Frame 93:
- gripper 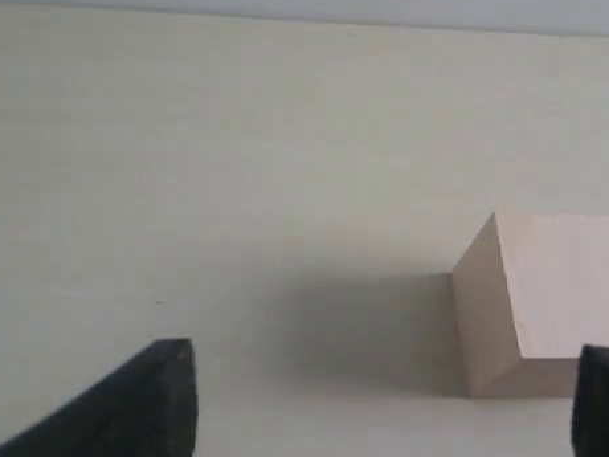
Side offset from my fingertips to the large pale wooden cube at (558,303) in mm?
Right 83mm.
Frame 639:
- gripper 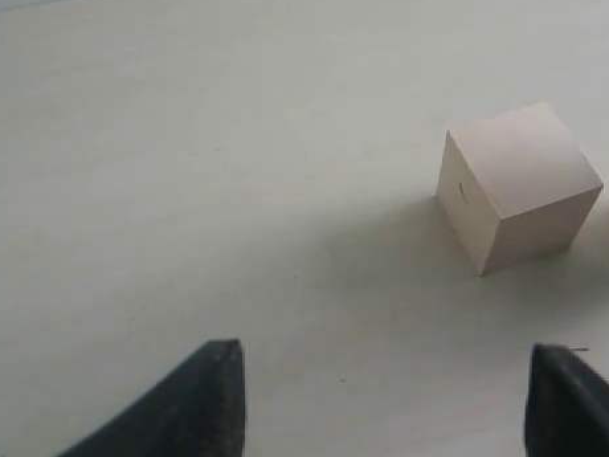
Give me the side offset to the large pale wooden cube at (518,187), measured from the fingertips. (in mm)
Right 85mm.
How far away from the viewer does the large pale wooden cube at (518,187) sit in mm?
426mm.
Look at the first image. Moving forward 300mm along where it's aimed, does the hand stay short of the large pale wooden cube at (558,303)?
Nope.
